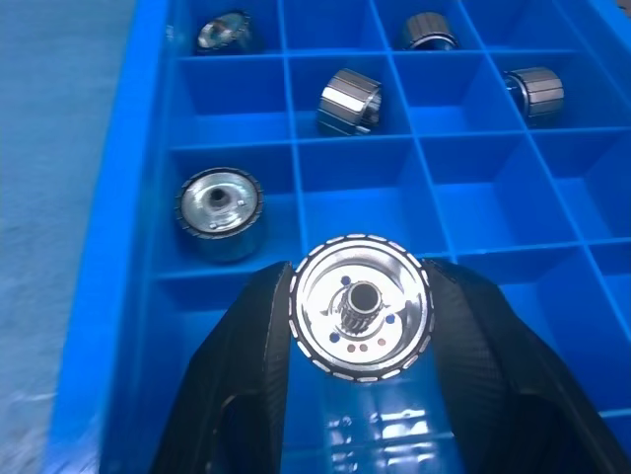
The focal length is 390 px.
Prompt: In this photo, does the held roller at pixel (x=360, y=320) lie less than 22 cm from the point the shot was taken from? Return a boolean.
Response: true

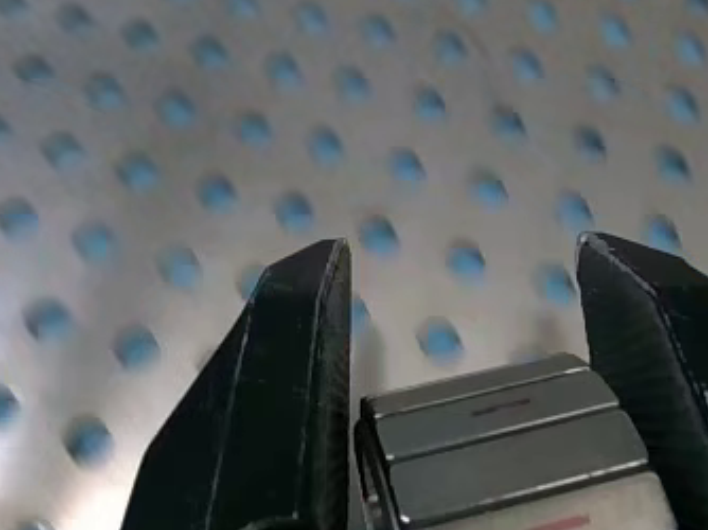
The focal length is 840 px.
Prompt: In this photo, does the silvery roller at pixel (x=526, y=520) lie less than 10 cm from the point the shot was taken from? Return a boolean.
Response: true

